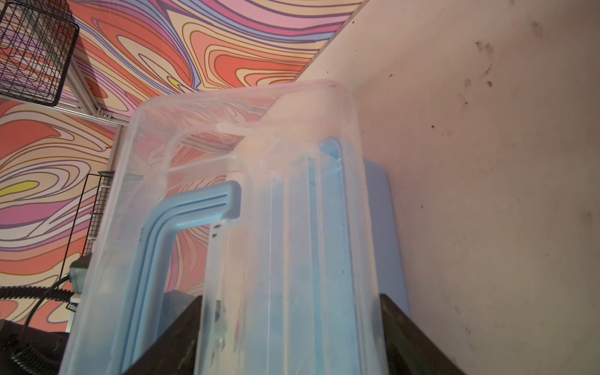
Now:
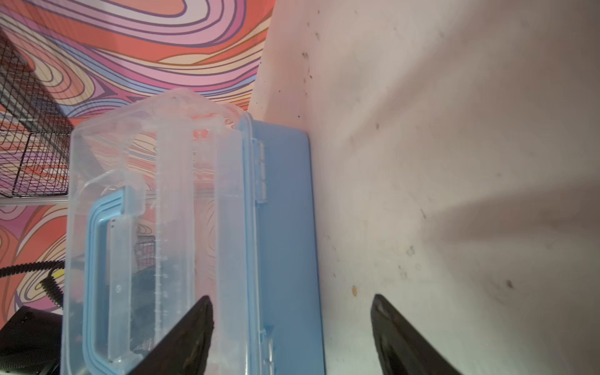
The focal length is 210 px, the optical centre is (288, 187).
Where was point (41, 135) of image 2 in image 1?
[23, 9]
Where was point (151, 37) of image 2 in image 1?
out of view
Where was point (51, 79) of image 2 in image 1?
out of view
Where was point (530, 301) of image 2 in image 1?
out of view
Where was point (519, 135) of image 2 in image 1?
out of view
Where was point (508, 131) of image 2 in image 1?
out of view
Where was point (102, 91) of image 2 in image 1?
out of view
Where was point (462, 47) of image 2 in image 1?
out of view
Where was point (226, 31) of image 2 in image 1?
out of view
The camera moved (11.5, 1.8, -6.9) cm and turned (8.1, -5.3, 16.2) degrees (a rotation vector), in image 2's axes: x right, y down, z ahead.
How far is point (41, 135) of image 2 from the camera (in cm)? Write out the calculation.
In image 1: (23, 9)
Lens distortion: small, but non-square pixels can throw off triangulation
Depth ≈ 48.0 cm
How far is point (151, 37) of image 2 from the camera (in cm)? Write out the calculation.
In image 1: out of view, so can't triangulate
Depth ≈ 38.2 cm
